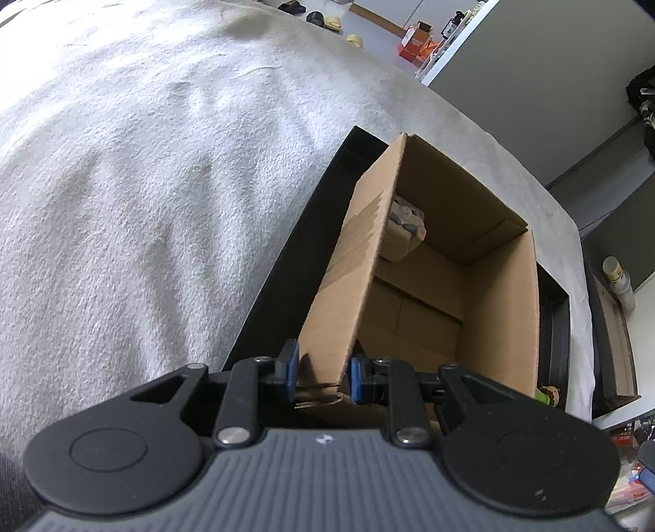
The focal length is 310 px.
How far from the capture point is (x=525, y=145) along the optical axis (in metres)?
1.305

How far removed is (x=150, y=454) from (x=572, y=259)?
0.741 m

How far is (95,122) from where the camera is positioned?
0.225 meters

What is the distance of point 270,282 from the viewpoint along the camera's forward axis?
21.0cm

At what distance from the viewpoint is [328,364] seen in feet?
0.436

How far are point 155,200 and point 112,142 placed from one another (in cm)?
9.5

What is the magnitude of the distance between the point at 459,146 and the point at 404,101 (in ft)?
0.408

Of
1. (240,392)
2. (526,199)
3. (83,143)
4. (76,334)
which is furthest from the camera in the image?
(526,199)

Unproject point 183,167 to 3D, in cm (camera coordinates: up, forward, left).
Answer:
(9.5, 24.1, 12.7)

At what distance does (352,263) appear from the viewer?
169mm

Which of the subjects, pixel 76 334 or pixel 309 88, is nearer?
pixel 76 334

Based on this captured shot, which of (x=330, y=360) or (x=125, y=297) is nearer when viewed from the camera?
(x=330, y=360)

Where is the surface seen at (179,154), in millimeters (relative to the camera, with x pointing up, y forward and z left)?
(111, 246, 135)

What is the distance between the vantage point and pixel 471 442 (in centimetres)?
5.2

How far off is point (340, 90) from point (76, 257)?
0.408 m

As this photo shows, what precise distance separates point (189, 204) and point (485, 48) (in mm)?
1529

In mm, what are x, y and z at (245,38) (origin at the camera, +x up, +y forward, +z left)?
(403, 395, 136)

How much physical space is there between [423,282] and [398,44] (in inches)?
96.02

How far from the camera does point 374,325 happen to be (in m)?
0.230

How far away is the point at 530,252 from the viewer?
218 millimetres

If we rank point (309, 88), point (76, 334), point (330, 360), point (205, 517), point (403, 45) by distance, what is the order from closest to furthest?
point (205, 517)
point (330, 360)
point (76, 334)
point (309, 88)
point (403, 45)

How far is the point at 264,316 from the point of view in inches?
7.96

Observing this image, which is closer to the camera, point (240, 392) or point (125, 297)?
point (240, 392)
